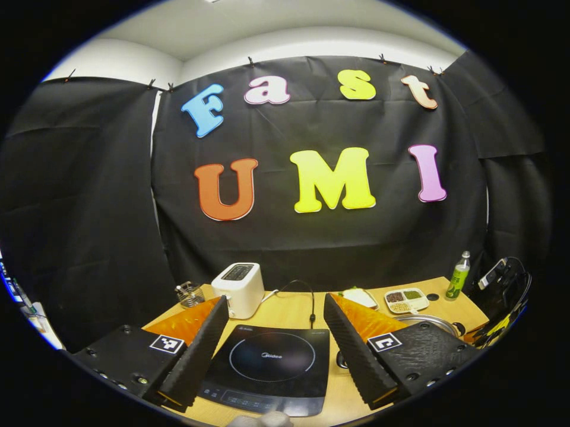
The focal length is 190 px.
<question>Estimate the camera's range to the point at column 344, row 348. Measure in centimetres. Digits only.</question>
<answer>8.3</answer>
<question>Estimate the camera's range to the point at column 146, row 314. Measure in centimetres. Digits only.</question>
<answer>62.1</answer>
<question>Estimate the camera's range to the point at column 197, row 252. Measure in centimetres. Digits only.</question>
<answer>82.9</answer>
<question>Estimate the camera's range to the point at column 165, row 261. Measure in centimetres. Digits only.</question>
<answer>80.0</answer>
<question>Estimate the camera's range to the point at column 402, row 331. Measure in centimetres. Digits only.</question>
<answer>6.7</answer>
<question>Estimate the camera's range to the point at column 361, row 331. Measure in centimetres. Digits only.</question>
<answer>8.3</answer>
